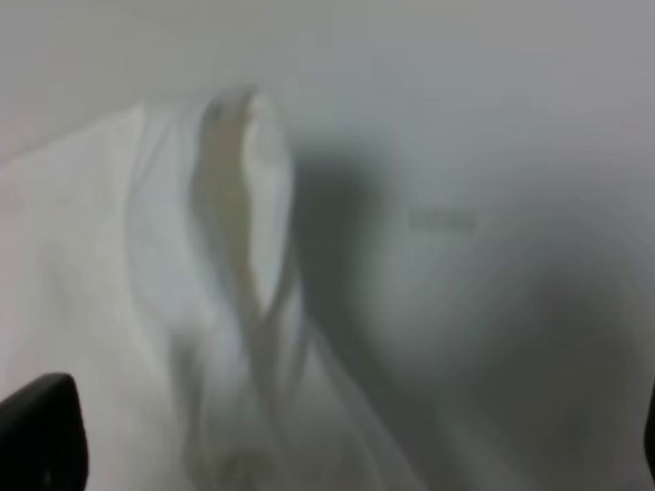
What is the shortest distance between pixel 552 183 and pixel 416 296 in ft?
0.298

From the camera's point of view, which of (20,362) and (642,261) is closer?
(20,362)

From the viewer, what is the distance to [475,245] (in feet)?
1.015

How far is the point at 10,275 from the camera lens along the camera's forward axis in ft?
0.834

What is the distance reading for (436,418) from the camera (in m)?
0.288

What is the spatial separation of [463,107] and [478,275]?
8.1cm

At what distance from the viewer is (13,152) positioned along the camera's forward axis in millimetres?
267

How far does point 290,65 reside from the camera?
305mm

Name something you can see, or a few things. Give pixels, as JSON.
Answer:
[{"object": "shirt", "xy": [238, 223]}]

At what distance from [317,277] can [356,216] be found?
0.033 metres

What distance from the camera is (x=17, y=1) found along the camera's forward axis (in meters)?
0.283

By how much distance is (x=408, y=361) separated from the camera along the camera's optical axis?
0.290 meters

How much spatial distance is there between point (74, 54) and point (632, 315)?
0.901 feet

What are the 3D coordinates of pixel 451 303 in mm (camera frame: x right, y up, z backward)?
(55, -26, -301)

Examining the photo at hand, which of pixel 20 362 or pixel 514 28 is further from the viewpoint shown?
pixel 514 28

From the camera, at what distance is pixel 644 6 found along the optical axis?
363 mm

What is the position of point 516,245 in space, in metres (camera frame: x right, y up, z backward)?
(0.088, 0.000, -0.315)
